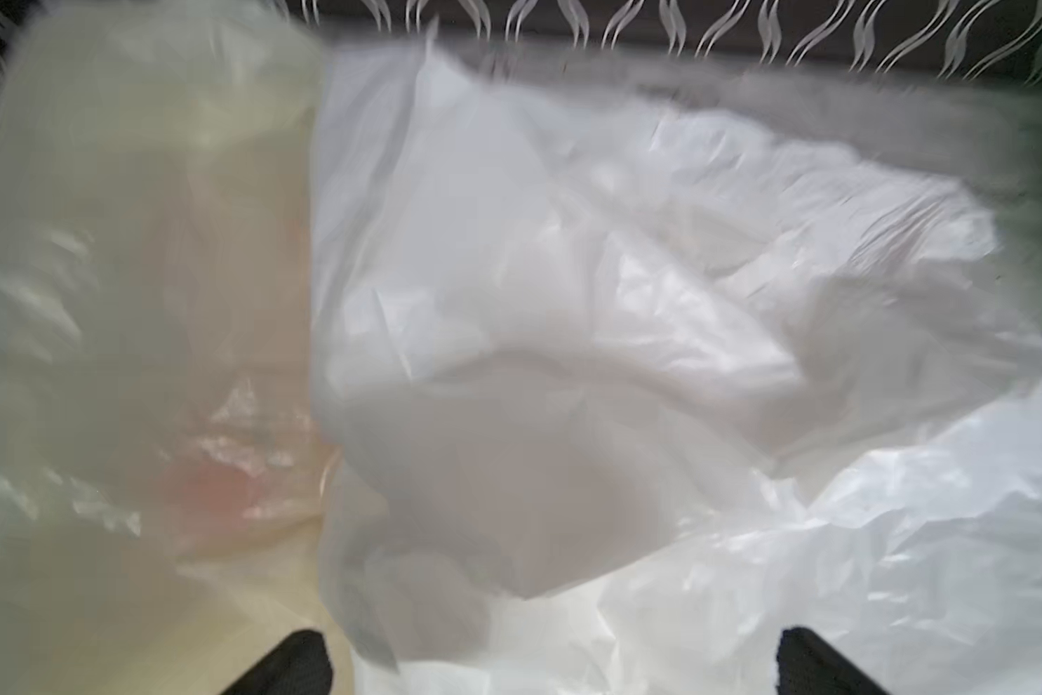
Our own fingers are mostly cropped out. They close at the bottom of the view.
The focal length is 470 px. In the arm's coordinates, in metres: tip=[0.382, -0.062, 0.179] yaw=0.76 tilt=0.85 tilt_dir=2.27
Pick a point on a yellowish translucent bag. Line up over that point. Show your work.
Yellowish translucent bag: at (114, 288)
Going straight down, the gripper lands at: (538, 617)
Offset right in the picture ≈ -0.173 m
Offset up in the picture ≈ 0.117 m
Picture right, in the arm's axes = (cos(yaw), sin(yaw)) = (cos(0.76), sin(0.76)) = (0.725, 0.689)
Picture up, in the arm's axes = (-sin(yaw), cos(yaw)) = (-0.689, 0.725)
Move = offset right × picture right + offset up × picture up = -0.173 × (0.725, 0.689) + 0.117 × (-0.689, 0.725) = (-0.206, -0.034) m
New position = tip + move = (0.382, -0.062) + (-0.206, -0.034) = (0.176, -0.096) m
Length of the move = √((-0.206)² + (-0.034)²) = 0.209 m
Lined up before the move (within 0.02 m)? 0.209 ≥ 0.02, so no
